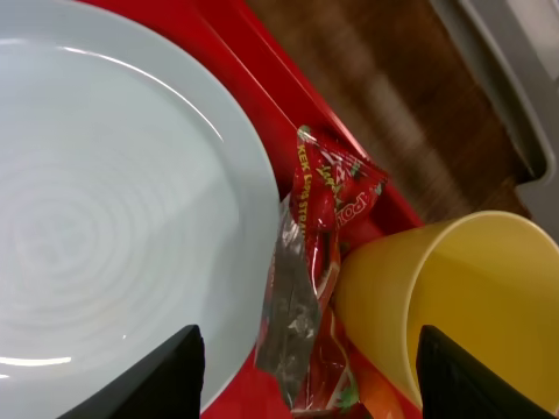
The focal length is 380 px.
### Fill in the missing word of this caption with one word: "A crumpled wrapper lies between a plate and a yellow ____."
cup

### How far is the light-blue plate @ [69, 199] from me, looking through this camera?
16.9 cm.

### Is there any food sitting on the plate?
No, the plate looks empty.

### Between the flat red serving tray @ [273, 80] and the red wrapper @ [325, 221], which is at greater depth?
The flat red serving tray.

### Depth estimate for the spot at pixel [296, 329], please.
13.9 cm.

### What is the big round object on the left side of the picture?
A pale plate

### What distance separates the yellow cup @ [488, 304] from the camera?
15.4 cm.

